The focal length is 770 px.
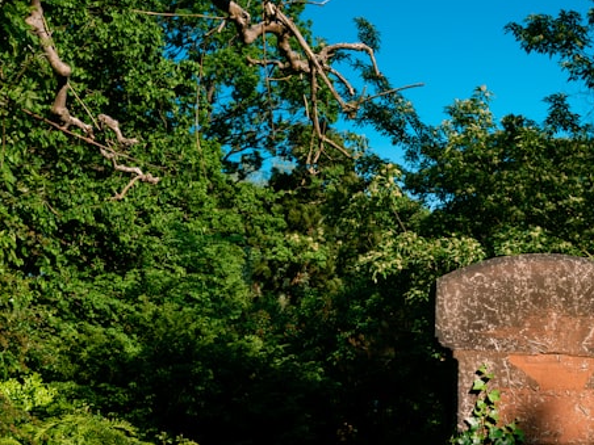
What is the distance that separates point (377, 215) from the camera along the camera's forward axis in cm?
1123

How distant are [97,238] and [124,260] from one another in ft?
1.76

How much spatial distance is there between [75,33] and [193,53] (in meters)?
2.43

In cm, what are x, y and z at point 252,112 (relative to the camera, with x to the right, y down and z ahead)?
(-89, -234, 1721)

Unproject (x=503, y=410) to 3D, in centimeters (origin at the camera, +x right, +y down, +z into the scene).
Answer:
(150, 136, 535)

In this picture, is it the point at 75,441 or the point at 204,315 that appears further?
the point at 204,315

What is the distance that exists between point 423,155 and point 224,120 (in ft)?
19.2

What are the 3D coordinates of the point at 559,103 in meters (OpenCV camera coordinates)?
(4.59, -2.08, 13.33)

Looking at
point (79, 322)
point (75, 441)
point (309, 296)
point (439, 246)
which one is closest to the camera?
point (75, 441)

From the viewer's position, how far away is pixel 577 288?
5376mm

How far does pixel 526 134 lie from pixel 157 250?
5972 mm

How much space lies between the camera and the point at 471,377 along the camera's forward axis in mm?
5469

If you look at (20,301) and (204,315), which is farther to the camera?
(204,315)

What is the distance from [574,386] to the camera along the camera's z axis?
533cm

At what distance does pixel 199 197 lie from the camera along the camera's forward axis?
42.6 feet

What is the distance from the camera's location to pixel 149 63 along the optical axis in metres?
13.7

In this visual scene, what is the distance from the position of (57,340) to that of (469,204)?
6169 millimetres

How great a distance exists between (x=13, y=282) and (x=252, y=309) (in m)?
7.76

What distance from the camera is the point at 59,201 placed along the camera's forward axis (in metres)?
11.2

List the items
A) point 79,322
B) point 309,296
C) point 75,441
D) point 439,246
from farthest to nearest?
point 309,296, point 79,322, point 439,246, point 75,441

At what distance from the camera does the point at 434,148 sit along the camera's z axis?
12.6 meters

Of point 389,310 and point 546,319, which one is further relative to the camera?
point 389,310

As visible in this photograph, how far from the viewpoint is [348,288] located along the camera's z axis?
12.3 metres
